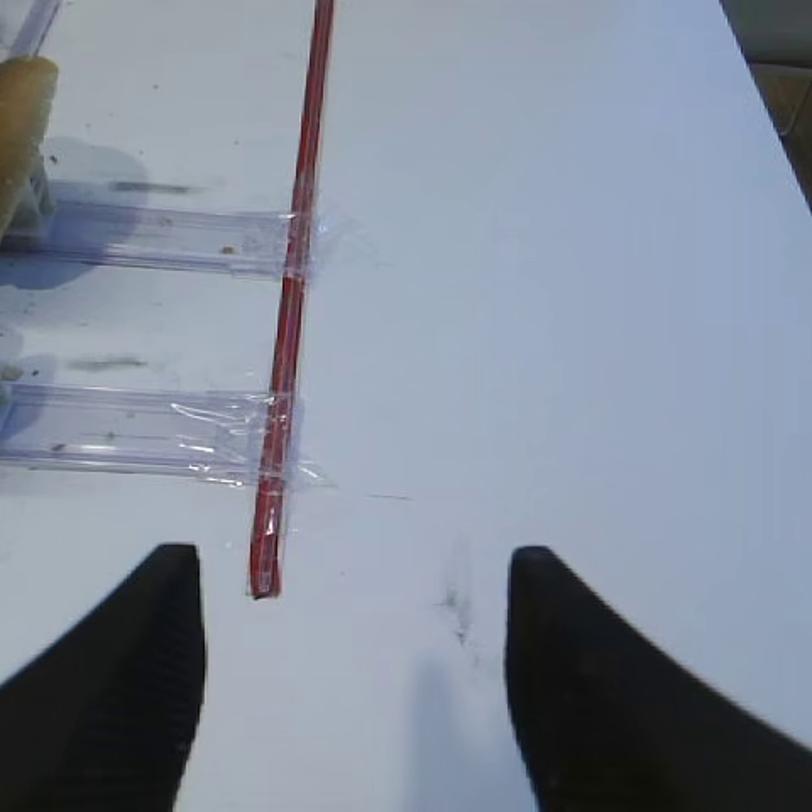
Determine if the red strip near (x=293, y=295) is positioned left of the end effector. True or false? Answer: True.
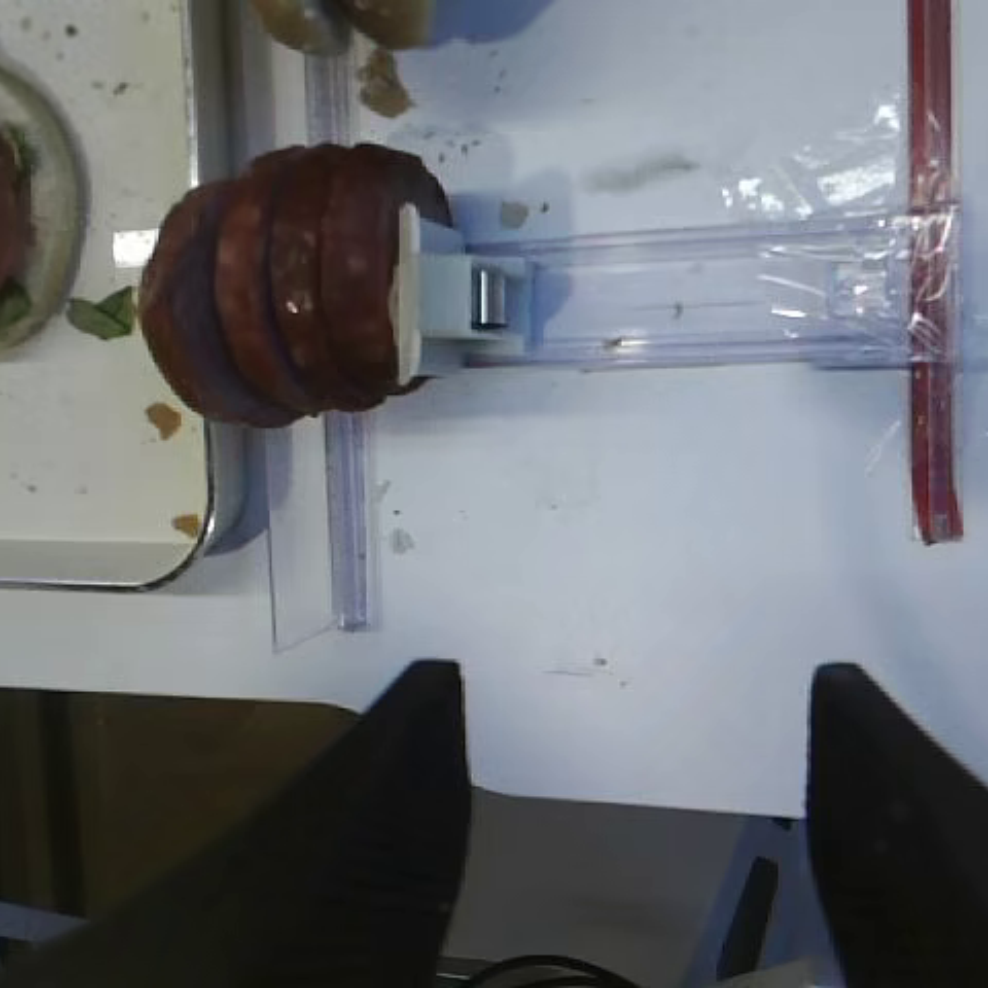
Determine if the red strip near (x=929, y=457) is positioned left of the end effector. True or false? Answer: False.
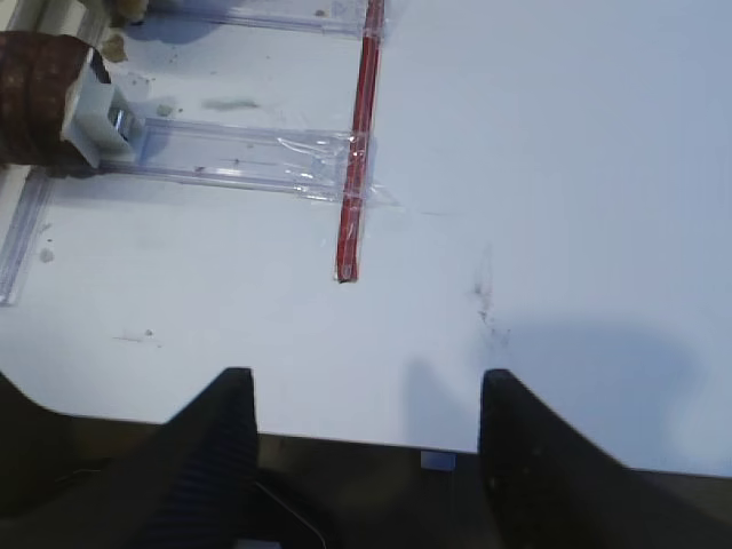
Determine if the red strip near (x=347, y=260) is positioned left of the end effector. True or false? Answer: True.
